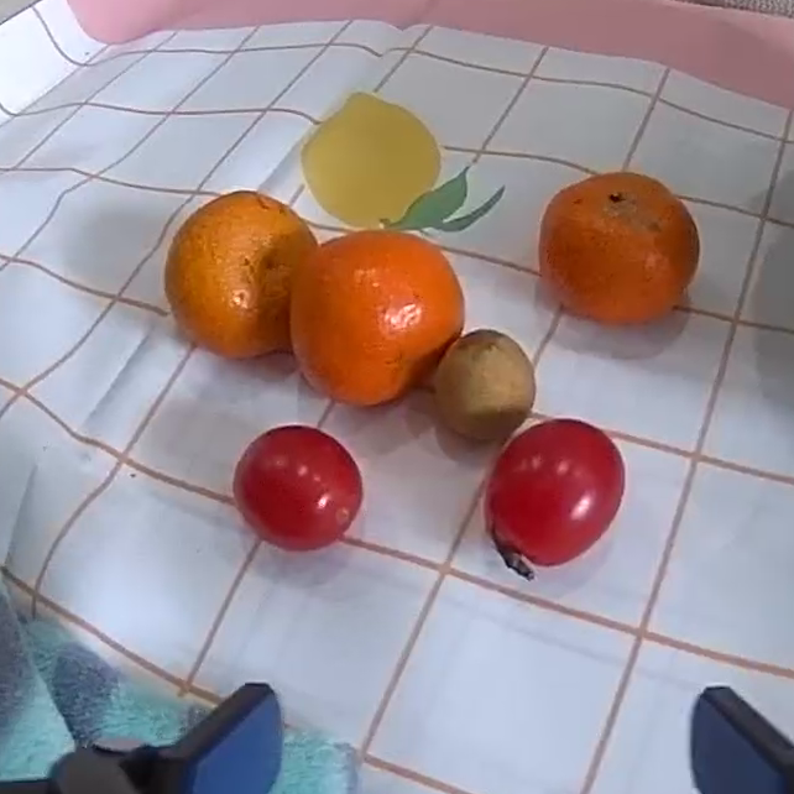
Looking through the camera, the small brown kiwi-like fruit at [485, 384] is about 8.9 in away.
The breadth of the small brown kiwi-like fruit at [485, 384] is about 1.0 in.
